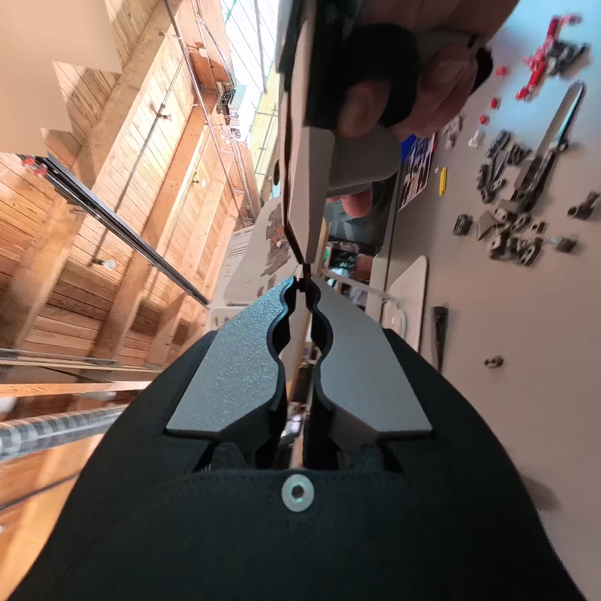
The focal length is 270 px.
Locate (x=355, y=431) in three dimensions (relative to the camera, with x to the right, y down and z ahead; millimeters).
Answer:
(13, 32, 65)

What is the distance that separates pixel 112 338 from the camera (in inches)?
133.30

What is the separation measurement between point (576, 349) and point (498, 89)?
0.302 metres

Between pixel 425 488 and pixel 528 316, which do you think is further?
pixel 528 316

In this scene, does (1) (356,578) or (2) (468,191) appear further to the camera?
(2) (468,191)

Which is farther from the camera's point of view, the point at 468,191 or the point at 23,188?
the point at 23,188

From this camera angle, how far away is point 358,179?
0.465ft

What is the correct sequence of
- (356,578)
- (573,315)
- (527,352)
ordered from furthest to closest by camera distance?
(527,352) > (573,315) > (356,578)

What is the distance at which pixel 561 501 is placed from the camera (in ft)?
0.459

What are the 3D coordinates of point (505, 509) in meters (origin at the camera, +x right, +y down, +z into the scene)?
(0.038, 0.039, 0.050)

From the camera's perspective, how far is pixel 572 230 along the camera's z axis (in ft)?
0.562

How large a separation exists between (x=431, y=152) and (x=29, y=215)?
321.1cm

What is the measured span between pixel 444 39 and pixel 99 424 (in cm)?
341.9

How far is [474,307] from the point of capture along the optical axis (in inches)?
10.01

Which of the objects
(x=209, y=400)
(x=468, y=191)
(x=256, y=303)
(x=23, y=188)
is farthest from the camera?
(x=23, y=188)

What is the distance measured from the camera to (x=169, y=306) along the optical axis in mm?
4784

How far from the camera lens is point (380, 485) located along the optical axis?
1.94 inches

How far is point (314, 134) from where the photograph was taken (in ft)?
0.398

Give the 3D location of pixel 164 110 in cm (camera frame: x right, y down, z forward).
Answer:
(-188.5, -260.5, 378.1)

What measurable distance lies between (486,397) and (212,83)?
5822mm

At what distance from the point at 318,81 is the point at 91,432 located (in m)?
3.381

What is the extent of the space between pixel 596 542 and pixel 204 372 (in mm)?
192

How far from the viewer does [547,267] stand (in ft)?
0.600
